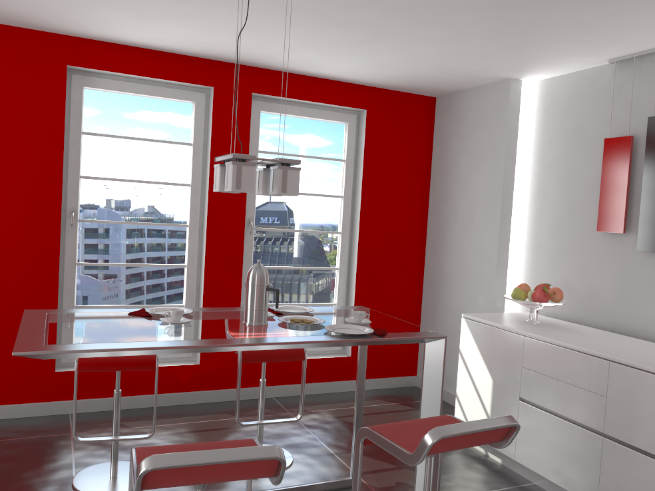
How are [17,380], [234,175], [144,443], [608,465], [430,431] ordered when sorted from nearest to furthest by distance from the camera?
1. [430,431]
2. [234,175]
3. [608,465]
4. [144,443]
5. [17,380]

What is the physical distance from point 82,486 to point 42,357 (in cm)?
144

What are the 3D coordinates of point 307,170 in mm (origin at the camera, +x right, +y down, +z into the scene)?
(-163, -623, 4911)

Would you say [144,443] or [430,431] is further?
[144,443]

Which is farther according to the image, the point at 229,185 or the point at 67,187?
the point at 67,187

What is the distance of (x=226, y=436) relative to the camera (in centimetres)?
390

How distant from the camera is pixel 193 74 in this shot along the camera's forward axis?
4345mm

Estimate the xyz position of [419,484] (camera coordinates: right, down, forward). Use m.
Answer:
(0.42, 1.09, 2.70)

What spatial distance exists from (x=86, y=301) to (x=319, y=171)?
2080mm

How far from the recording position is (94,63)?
4064 mm

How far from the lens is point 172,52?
4254 mm

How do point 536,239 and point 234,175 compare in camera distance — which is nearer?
point 234,175

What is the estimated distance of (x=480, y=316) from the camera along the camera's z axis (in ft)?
13.1

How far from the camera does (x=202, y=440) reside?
150 inches

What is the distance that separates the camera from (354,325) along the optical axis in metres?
2.66

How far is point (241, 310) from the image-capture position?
9.68 feet

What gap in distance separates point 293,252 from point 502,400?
6.77 ft

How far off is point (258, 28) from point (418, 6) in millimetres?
1033

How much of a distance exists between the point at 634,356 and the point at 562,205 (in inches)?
56.6

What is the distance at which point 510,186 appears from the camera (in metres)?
4.45

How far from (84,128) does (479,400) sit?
329 cm

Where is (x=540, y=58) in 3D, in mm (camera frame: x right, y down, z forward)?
(1386, -1217, 3838)

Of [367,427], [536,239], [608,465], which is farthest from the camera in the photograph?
[536,239]
